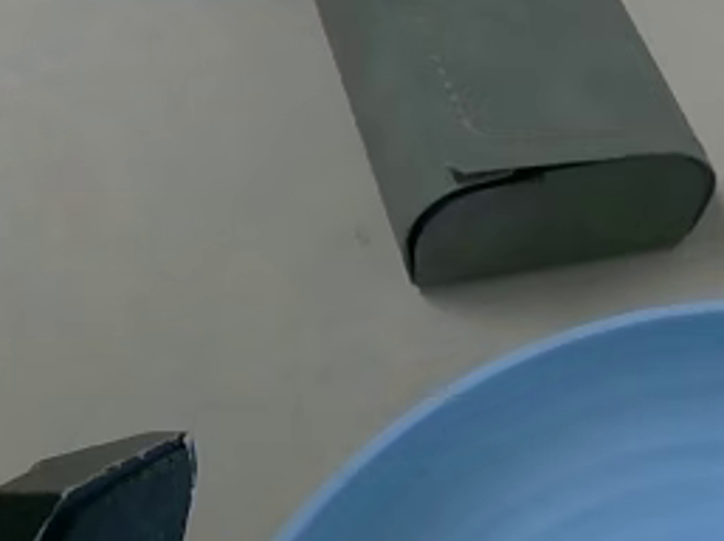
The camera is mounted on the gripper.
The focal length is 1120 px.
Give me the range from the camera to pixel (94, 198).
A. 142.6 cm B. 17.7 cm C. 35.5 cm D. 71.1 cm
B. 17.7 cm
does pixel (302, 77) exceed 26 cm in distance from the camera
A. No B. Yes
A. No
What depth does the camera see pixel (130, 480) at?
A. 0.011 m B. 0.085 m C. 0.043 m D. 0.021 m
B. 0.085 m
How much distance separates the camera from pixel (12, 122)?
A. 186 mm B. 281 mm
A. 186 mm
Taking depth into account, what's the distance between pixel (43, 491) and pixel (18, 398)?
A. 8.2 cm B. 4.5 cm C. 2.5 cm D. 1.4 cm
A. 8.2 cm
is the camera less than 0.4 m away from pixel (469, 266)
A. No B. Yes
B. Yes
